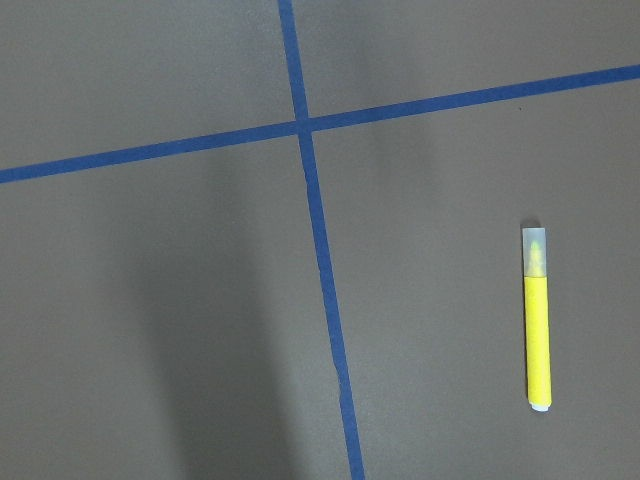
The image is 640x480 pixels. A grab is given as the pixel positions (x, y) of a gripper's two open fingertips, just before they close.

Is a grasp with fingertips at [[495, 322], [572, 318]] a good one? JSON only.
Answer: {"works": true}

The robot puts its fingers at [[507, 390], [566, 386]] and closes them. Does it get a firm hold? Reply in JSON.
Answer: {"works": false, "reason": "off_balance"}

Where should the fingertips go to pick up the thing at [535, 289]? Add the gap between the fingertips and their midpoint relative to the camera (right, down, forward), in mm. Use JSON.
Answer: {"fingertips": [[514, 320], [554, 318]], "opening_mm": 30, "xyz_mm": [161, 61, 346]}

